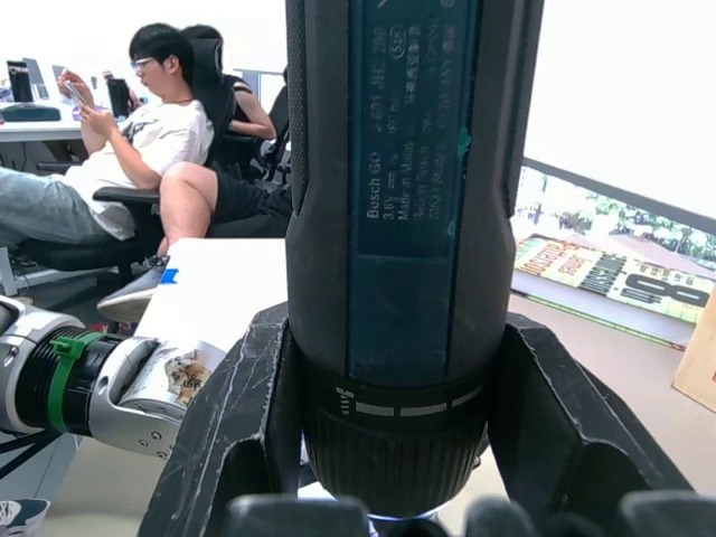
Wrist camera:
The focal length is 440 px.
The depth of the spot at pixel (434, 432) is 7.3 centimeters.
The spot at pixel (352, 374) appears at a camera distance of 6.9 centimeters.
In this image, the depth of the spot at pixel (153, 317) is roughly 42.9 centimeters.
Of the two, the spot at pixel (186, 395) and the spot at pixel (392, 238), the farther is the spot at pixel (186, 395).
